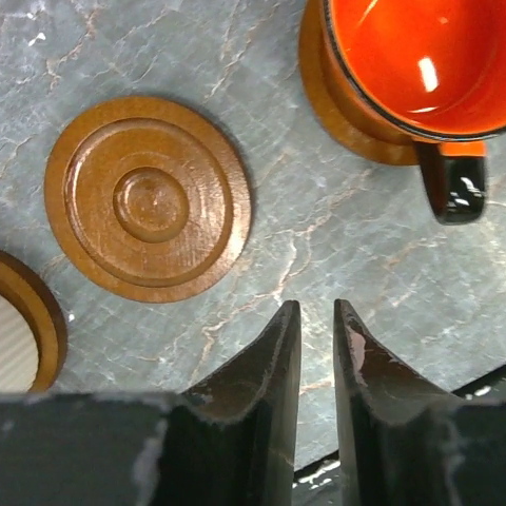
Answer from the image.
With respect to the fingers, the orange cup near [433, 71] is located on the right.
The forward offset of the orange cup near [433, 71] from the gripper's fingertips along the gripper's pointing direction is 5.1 in.
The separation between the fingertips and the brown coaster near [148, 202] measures 5.4 in.
